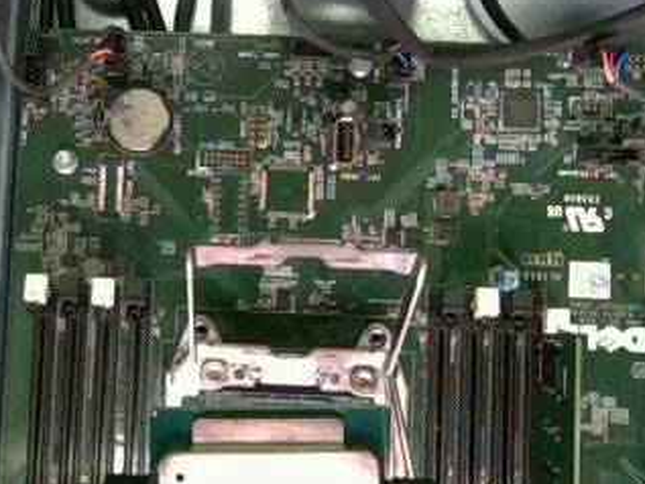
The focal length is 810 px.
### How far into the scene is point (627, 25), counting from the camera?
25.8 cm

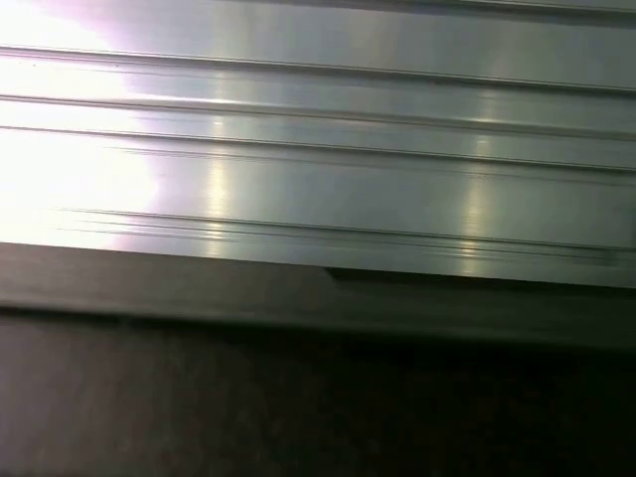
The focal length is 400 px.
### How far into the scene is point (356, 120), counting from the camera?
19.5 cm

